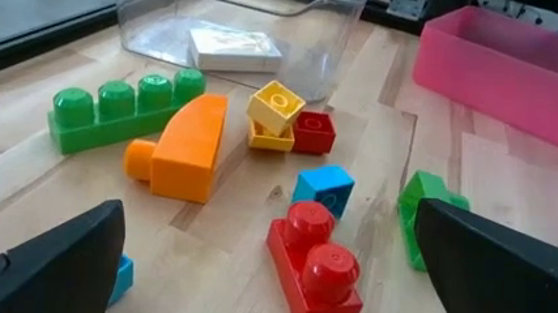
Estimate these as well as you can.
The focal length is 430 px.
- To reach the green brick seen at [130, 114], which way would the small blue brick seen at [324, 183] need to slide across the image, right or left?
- left
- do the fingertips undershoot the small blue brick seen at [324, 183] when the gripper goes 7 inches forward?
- no
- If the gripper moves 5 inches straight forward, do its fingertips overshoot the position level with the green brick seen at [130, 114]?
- no
